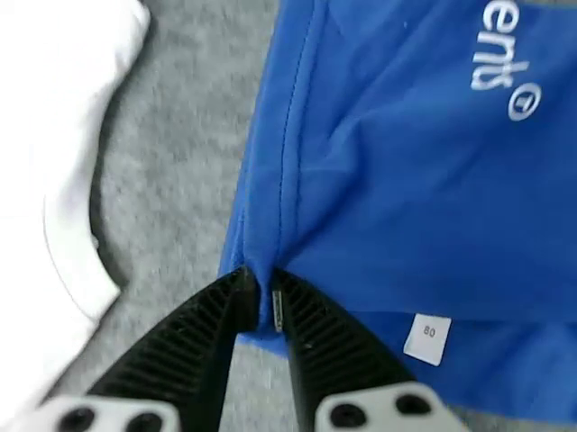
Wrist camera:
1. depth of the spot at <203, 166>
175 mm
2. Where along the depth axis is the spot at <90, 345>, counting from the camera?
198 mm
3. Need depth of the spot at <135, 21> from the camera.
151 mm
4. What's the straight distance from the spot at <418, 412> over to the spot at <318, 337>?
28 mm
